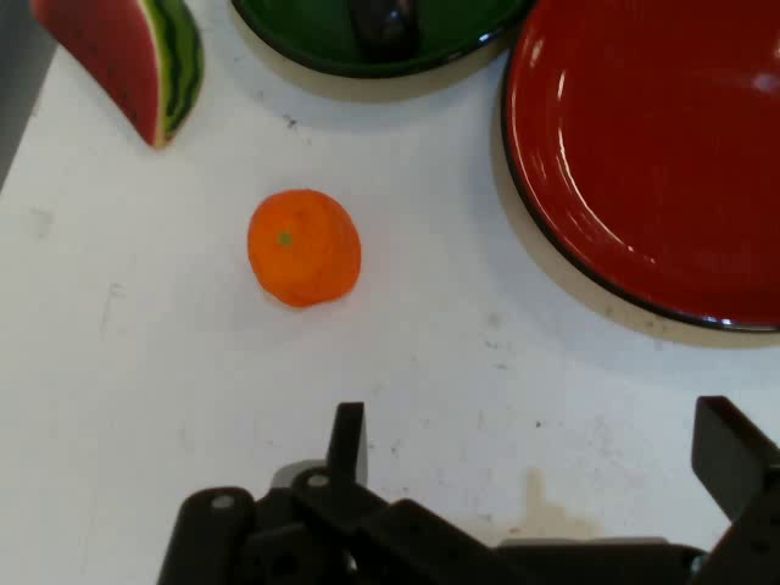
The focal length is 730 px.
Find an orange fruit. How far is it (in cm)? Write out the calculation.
Location: (305, 240)
Endpoints: (289, 190), (317, 302)
Span in the image = √((317 − 289)² + (302 − 190)²) = 115 px
True span ≈ 6.5 cm
Depth = focal length × true span ÷ span in the image = 730 × 6.5 ÷ 115 = 41.3 cm
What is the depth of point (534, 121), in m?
0.405
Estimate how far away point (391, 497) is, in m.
0.404
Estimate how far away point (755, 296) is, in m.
0.380
